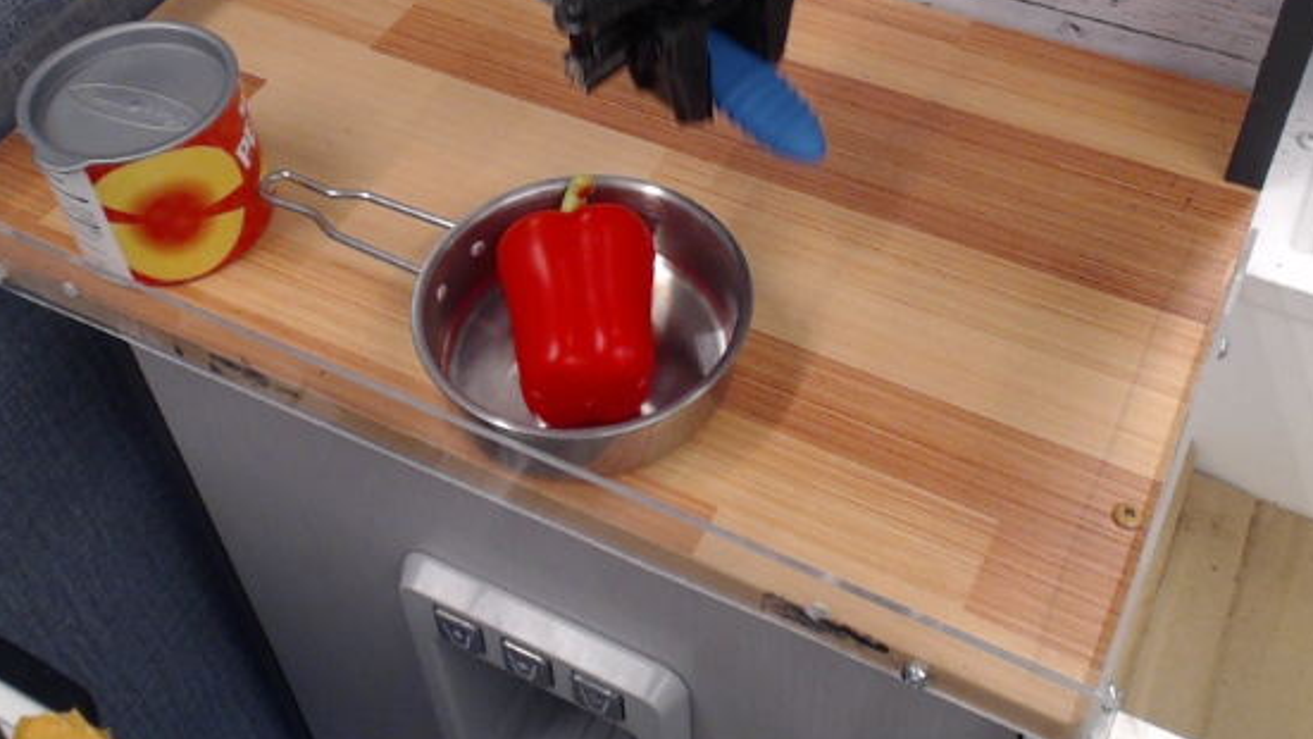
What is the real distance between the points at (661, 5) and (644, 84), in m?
0.049
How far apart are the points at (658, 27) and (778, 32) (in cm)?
5.5
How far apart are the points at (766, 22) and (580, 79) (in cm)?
6.7
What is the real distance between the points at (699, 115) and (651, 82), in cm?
1.9
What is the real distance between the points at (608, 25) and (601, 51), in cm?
1.0
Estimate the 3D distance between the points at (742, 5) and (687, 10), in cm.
3.8
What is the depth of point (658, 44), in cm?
40.9
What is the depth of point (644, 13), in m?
0.406
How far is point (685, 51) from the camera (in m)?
0.415
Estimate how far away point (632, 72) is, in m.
0.447
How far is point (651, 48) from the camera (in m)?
0.415
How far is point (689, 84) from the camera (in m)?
0.429
